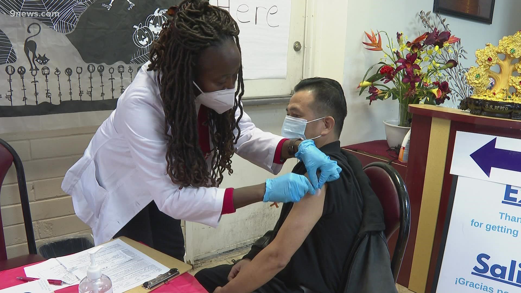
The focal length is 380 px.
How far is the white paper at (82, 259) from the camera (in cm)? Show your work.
Edges: (66, 268), (128, 249)
Real span ≈ 17.2 cm
Apparent span = √((128 - 66)² + (268 - 249)²) = 65 px
Distance = focal length × real span / apparent span = 380 × 17.2 / 65 = 100.6 cm
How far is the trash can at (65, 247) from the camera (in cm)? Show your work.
Edges: (38, 252), (92, 241)
Real span ≈ 27.4 cm
Apparent span = √((92 - 38)² + (252 - 241)²) = 55 px
Distance = focal length × real span / apparent span = 380 × 27.4 / 55 = 189.3 cm
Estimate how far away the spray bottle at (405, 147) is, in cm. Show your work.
Edges: (410, 128), (406, 162)
Real span ≈ 19.4 cm
Apparent span = √((410 - 406)² + (162 - 128)²) = 34 px
Distance = focal length × real span / apparent span = 380 × 19.4 / 34 = 216.8 cm
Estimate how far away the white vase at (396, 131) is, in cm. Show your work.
Edges: (395, 119), (395, 147)
Real span ≈ 18.2 cm
Apparent span = 147 - 119 = 28 px
Distance = focal length × real span / apparent span = 380 × 18.2 / 28 = 247.0 cm
